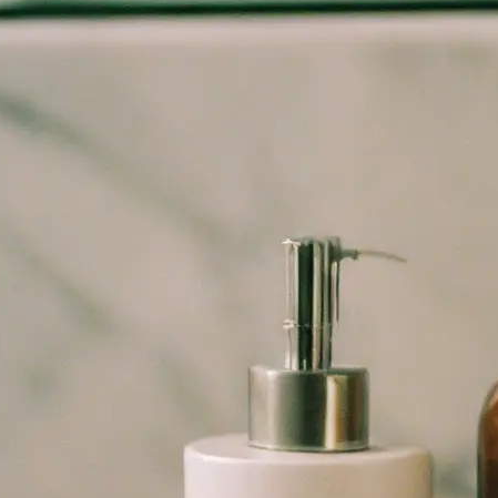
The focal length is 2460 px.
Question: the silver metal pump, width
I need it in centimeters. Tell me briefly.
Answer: roughly 3.8 cm

